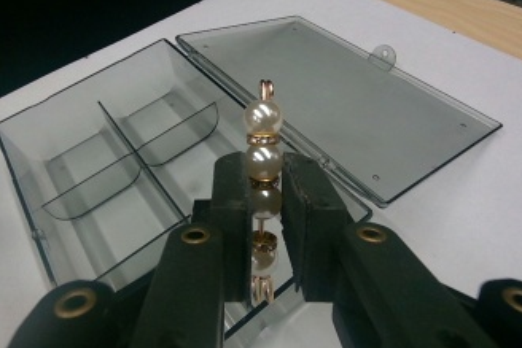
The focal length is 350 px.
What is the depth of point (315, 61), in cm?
27.2
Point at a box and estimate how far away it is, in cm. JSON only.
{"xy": [112, 169], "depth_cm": 20.2}
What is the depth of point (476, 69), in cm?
24.7
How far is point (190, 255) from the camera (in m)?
0.065
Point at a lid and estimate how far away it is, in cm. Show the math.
Location: (341, 91)
Edge pixels: (203, 30), (442, 166)
Size in the image = sqrt((442 - 203)^2 + (166 - 30)^2) = 275 px
Real size: about 18.5 cm
Distance from the camera = focal length * real size / size in the image = 350 * 18.5 / 275 = 23.5 cm
